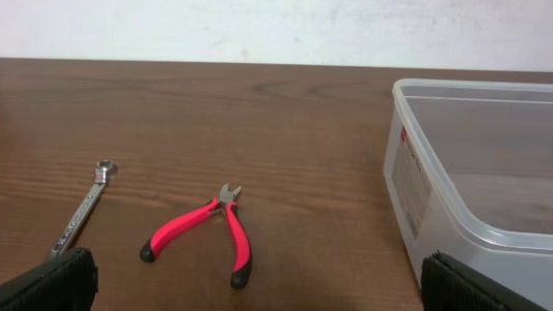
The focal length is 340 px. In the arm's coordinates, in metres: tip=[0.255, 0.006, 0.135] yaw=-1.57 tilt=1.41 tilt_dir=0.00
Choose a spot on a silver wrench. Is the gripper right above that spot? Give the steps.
Silver wrench: pixel (106, 168)
Where the gripper would land: below the image
Error right in the image ≈ -0.157 m
Error up in the image ≈ 0.209 m
Image right, in the arm's axes = (cos(yaw), sin(yaw)) = (cos(-1.57), sin(-1.57)) = (0.001, -1.000)
Image up, in the arm's axes = (-sin(yaw), cos(yaw)) = (1.000, 0.001)
Move = error right × image right + error up × image up = -0.157 × (0.001, -1.000) + 0.209 × (1.000, 0.001) = (0.209, 0.157) m
Goal = tip + move = (0.255, 0.006) + (0.209, 0.157) = (0.464, 0.163) m
Length of the move = √(0.209² + 0.157²) = 0.261 m
Lined up (within 0.02 m)? 0.261 ≥ 0.02, so no
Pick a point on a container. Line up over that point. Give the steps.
Container: pixel (486, 164)
Where the gripper would land: below the image
Error right in the image ≈ 0.236 m
Error up in the image ≈ 0.219 m
Image right, in the arm's axes = (cos(yaw), sin(yaw)) = (cos(-1.57), sin(-1.57)) = (0.001, -1.000)
Image up, in the arm's axes = (-sin(yaw), cos(yaw)) = (1.000, 0.001)
Move = error right × image right + error up × image up = 0.236 × (0.001, -1.000) + 0.219 × (1.000, 0.001) = (0.219, -0.236) m
Goal = tip + move = (0.255, 0.006) + (0.219, -0.236) = (0.474, -0.230) m
Length of the move = √(0.219² + (-0.236)²) = 0.322 m
Lined up to begin with (within 0.02 m)? 0.322 ≥ 0.02, so no
